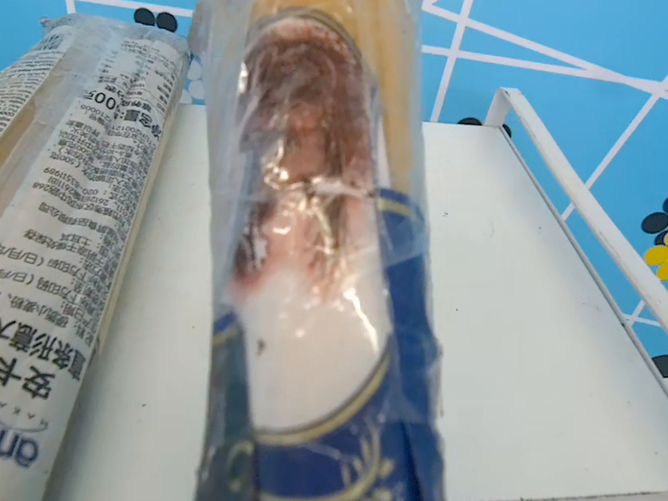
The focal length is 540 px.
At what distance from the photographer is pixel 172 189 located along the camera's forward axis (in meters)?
0.234

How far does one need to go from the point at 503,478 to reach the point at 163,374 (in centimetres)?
10.6

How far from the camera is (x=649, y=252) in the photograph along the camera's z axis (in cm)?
45.3

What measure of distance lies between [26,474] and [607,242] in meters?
0.204

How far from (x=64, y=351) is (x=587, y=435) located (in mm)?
161

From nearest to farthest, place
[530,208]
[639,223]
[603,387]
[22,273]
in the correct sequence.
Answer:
1. [22,273]
2. [603,387]
3. [530,208]
4. [639,223]

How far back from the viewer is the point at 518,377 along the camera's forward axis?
0.193 metres

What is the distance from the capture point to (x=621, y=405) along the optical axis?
0.192 m

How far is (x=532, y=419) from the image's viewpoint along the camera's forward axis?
18.3 cm

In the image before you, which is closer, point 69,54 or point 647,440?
point 647,440

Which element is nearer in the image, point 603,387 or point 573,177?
point 603,387

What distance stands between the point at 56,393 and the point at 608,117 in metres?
0.375

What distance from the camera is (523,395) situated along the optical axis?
0.619 feet

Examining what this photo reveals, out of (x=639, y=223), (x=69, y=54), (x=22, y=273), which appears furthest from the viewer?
(x=639, y=223)

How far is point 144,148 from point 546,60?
0.894 ft

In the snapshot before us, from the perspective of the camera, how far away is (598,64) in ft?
1.161

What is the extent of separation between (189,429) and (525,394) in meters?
0.110

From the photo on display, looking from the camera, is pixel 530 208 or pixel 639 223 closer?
pixel 530 208

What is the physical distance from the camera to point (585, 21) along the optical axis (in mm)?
337

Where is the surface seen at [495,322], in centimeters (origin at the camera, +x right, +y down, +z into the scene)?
(6.1, 2.4, 20.9)

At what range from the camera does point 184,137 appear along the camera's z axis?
0.863ft

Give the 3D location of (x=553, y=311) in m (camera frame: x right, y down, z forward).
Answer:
(0.086, 0.021, 0.217)

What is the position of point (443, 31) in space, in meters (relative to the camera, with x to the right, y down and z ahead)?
(0.071, -0.135, 0.346)
